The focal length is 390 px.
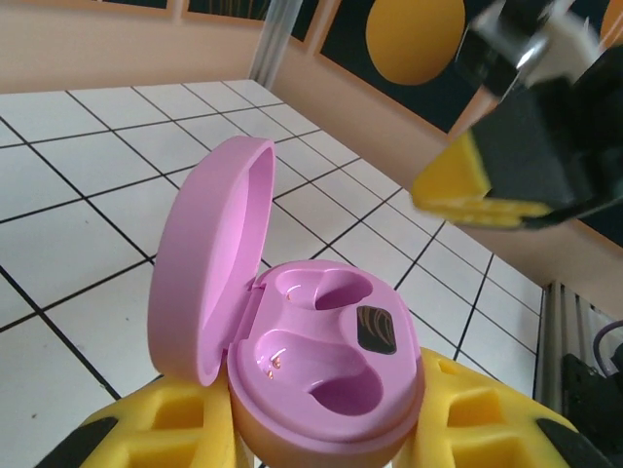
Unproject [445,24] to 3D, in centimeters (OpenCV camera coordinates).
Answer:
(23.3, -36.2, 65.5)

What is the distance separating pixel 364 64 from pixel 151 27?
38.7 centimetres

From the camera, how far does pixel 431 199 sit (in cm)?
20.0

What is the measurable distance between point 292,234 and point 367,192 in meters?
0.22

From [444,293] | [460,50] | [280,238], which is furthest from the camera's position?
[444,293]

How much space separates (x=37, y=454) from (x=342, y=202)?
461 mm

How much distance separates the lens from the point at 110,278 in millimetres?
337

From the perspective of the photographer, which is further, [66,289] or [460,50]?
[66,289]

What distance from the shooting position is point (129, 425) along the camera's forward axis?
2.41 inches

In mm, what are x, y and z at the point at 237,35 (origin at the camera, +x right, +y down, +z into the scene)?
(-140, -385, 736)

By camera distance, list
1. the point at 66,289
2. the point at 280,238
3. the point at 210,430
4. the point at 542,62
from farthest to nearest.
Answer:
1. the point at 280,238
2. the point at 66,289
3. the point at 542,62
4. the point at 210,430

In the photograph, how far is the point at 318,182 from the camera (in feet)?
2.01

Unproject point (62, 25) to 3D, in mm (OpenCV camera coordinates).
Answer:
(-308, -262, 475)

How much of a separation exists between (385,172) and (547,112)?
0.63m

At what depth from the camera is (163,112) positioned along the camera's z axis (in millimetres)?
574

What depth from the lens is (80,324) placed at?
0.30m

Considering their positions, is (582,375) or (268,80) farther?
(268,80)

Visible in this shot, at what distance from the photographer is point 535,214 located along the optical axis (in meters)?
0.20

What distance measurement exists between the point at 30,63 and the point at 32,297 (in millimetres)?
340

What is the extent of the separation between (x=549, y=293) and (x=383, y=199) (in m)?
0.35

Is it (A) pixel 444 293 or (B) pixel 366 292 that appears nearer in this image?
(B) pixel 366 292

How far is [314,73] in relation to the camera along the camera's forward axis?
804 millimetres

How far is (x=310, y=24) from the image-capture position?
77.1 centimetres
